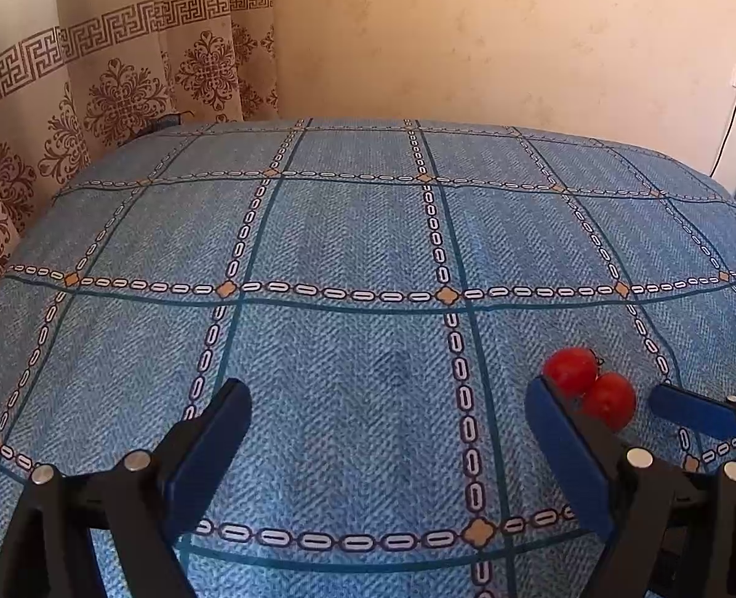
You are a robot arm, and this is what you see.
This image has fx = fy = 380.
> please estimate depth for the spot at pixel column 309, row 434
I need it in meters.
About 0.157m from the camera.
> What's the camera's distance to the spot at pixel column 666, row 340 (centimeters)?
It's roughly 18.5cm from the lens.
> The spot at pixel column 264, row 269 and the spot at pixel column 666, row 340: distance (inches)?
Roughly 10.1in in a straight line.
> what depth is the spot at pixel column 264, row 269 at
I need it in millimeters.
221mm or so.
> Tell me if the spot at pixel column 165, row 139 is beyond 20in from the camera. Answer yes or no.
No
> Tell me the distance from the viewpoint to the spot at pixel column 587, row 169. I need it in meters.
About 0.341m.
